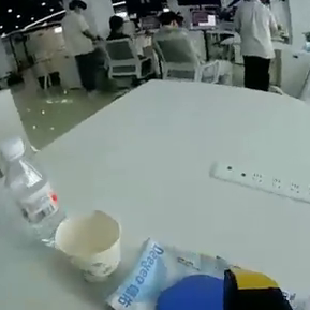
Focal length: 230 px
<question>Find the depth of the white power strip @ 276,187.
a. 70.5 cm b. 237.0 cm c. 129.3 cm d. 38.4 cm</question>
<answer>d.</answer>
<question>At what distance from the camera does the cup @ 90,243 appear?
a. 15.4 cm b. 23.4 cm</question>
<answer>b.</answer>
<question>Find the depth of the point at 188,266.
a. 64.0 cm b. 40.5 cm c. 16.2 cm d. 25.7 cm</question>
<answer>d.</answer>
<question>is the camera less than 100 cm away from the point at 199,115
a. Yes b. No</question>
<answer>a.</answer>
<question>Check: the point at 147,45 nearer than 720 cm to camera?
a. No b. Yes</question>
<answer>b.</answer>
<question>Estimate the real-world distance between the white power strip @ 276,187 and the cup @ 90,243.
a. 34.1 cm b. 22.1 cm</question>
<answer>a.</answer>
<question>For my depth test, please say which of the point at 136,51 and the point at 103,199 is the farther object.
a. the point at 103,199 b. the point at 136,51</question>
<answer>b.</answer>
